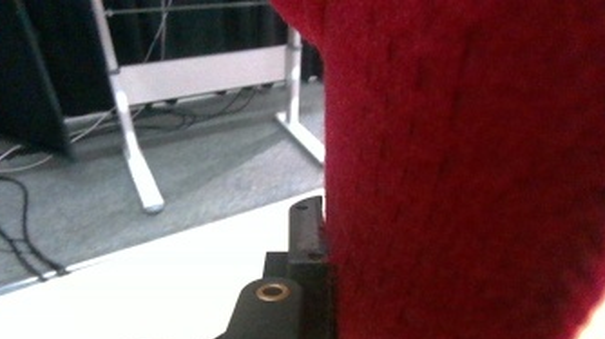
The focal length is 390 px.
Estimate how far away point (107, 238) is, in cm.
131.5
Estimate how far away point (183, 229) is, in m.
1.36
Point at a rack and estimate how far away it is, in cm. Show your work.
Pixel: (162, 80)
Edges: (117, 108), (299, 68)
Size in the image = √((299 − 117)² + (108 − 68)²) = 186 px
Actual size ≈ 78.2 cm
Depth = focal length × actual size ÷ size in the image = 390 × 78.2 ÷ 186 = 164.0 cm
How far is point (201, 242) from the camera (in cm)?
45.8
